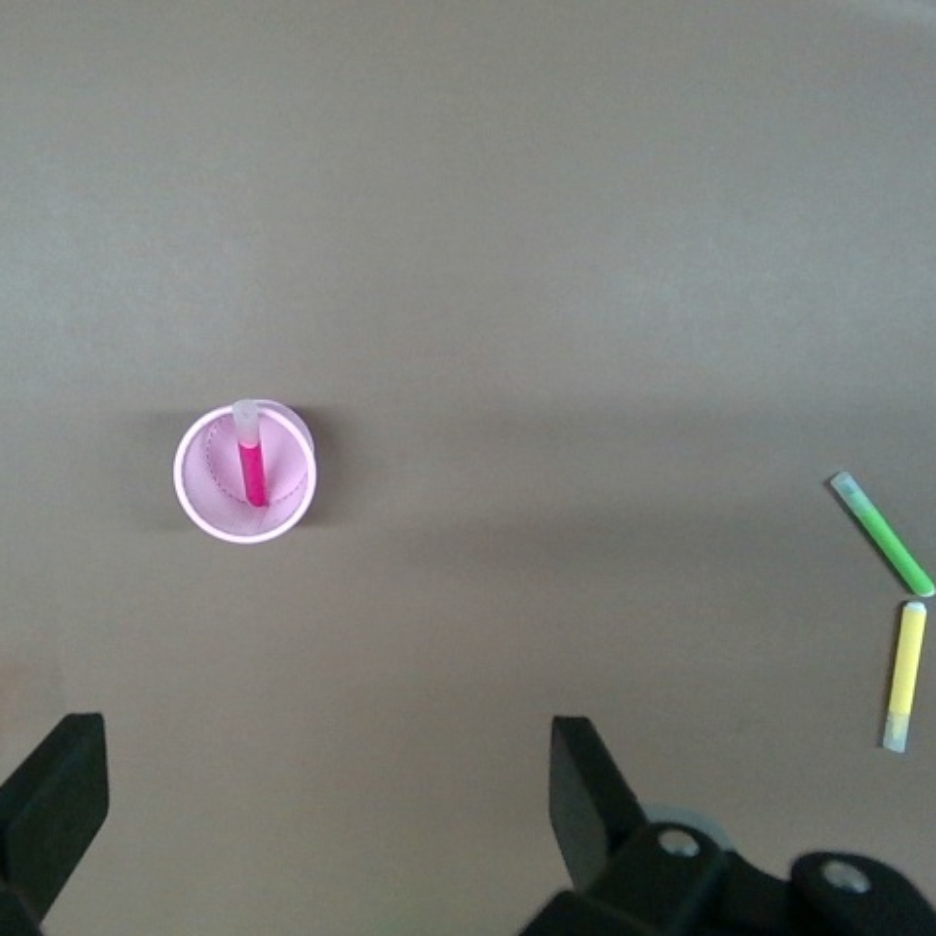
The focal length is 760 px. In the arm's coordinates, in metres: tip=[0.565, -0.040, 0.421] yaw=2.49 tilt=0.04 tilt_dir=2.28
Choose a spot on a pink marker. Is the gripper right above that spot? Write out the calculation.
Pink marker: at (242, 410)
Where the gripper would land: (342, 504)
Error right in the image ~ -0.058 m
Error up in the image ~ 0.074 m
Image right, in the arm's axes = (cos(yaw), sin(yaw)) = (cos(2.49), sin(2.49)) = (-0.795, 0.606)
Image up, in the arm's axes = (-sin(yaw), cos(yaw)) = (-0.606, -0.795)
Move = error right * image right + error up * image up = -0.058 * (-0.795, 0.606) + 0.074 * (-0.606, -0.795) = (0.001, -0.094) m
New position = tip + move = (0.565, -0.040) + (0.001, -0.094) = (0.566, -0.134) m
Distance to move = sqrt(0.001**2 + (-0.094)**2) = 0.094 m
Lined up (within 0.02 m)? 0.094 >= 0.02, so no
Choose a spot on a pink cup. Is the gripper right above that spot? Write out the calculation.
Pink cup: at (207, 457)
Where the gripper would land: (342, 504)
Error right in the image ~ -0.097 m
Error up in the image ~ 0.041 m
Image right, in the arm's axes = (cos(yaw), sin(yaw)) = (cos(2.49), sin(2.49)) = (-0.795, 0.606)
Image up, in the arm's axes = (-sin(yaw), cos(yaw)) = (-0.606, -0.795)
Move = error right * image right + error up * image up = -0.097 * (-0.795, 0.606) + 0.041 * (-0.606, -0.795) = (0.052, -0.091) m
New position = tip + move = (0.565, -0.040) + (0.052, -0.091) = (0.617, -0.131) m
Distance to move = sqrt(0.052**2 + (-0.091)**2) = 0.105 m
Lined up (within 0.02 m)? 0.105 >= 0.02, so no
